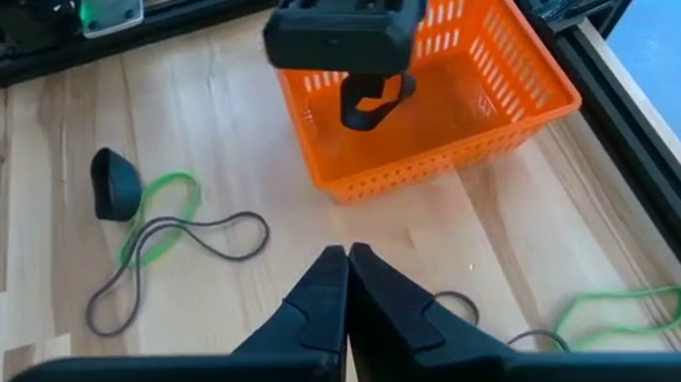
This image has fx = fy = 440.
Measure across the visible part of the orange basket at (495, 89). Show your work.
Real span ≈ 15.2 cm
Opposite edges: (306, 157), (535, 35)
Span in pixels = √((535 - 306)² + (157 - 35)²) = 259 px
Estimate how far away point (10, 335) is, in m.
0.28
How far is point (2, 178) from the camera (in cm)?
32.6
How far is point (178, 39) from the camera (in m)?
0.36
